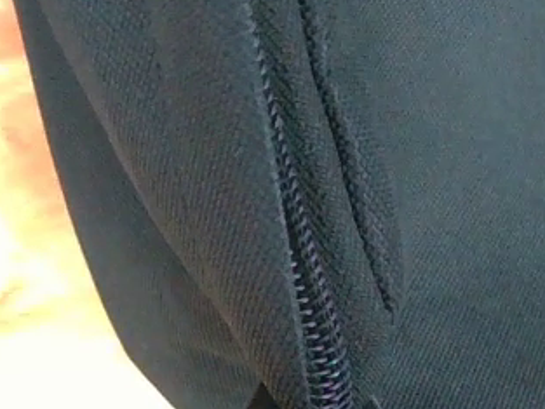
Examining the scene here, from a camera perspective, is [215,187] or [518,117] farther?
[518,117]

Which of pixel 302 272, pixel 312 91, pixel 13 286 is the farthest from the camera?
pixel 13 286

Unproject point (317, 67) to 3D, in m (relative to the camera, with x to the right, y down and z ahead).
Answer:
(0.011, -0.033, 0.187)

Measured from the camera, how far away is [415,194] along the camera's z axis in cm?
20.3

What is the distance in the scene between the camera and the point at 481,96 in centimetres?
21.4

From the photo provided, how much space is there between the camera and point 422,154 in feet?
0.676

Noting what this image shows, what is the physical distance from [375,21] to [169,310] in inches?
3.65

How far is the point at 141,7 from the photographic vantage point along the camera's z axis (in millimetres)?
134

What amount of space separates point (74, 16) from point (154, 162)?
0.030 meters

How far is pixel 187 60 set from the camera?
0.418 feet

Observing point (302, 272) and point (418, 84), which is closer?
point (302, 272)

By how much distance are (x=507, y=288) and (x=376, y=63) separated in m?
0.072

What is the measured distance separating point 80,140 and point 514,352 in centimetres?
12.5

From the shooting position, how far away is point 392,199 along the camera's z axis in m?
0.200

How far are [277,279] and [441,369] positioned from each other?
0.093 m

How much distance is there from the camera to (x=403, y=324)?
7.52 inches

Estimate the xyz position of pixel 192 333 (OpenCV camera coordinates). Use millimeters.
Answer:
(-18, 29, 167)

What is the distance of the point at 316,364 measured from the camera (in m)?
0.110

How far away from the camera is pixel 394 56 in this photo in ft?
0.669

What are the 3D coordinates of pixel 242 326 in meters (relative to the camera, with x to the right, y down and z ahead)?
(-0.004, 0.019, 0.116)

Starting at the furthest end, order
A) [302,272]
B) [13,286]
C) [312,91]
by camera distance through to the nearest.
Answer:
[13,286], [312,91], [302,272]

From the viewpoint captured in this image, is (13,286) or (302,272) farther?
(13,286)

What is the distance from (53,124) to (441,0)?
0.107 meters
